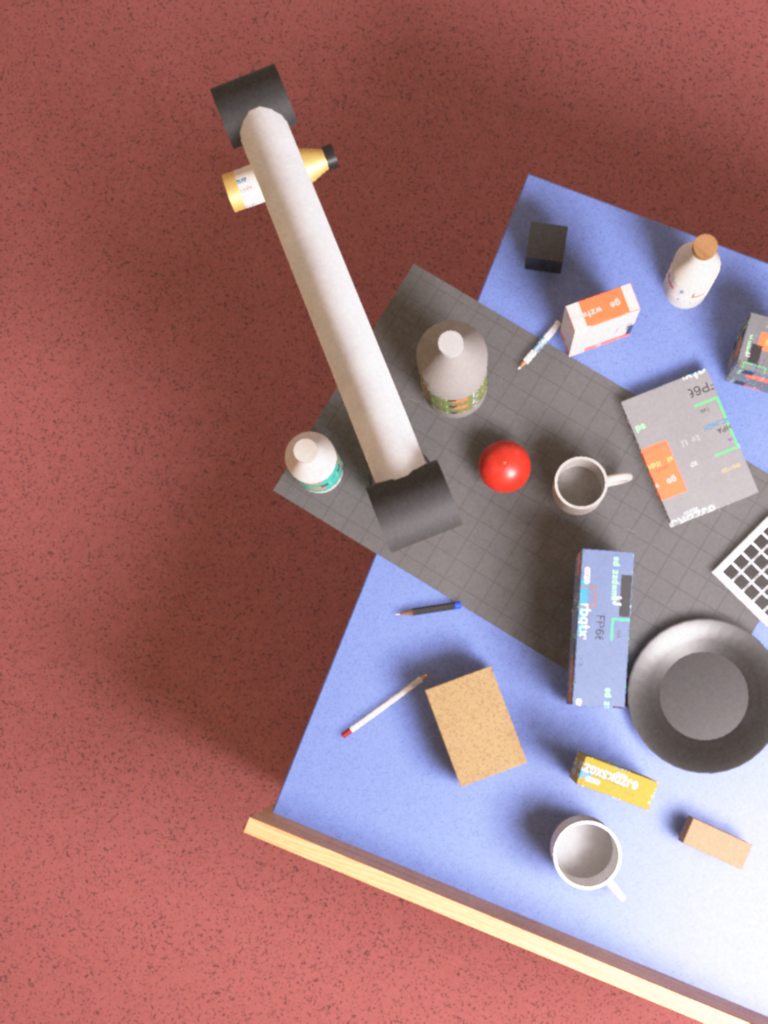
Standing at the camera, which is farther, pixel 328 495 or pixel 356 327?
pixel 328 495

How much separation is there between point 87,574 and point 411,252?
30.69 inches

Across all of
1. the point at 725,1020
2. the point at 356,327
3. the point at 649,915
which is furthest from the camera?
the point at 649,915

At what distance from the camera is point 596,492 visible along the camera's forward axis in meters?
2.46

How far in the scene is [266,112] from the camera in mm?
1915

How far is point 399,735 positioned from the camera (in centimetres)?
245.2

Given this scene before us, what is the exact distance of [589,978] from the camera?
299.4 cm

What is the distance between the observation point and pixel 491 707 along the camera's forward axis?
2366mm

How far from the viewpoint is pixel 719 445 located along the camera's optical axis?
8.013ft

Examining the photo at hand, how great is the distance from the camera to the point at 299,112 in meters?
3.16

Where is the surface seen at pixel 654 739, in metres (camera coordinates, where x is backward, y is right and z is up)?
(-2.416, 0.358, -0.301)

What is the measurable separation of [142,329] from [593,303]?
107.1 centimetres

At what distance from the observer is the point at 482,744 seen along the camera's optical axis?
2362mm

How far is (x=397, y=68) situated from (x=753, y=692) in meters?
1.33

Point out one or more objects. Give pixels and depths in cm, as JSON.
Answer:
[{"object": "mug", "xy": [587, 854], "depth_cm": 241.9}]

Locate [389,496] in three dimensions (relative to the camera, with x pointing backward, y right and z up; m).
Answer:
(-1.728, 0.005, 0.015)

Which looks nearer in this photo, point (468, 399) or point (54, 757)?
point (468, 399)

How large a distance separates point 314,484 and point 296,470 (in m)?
0.05
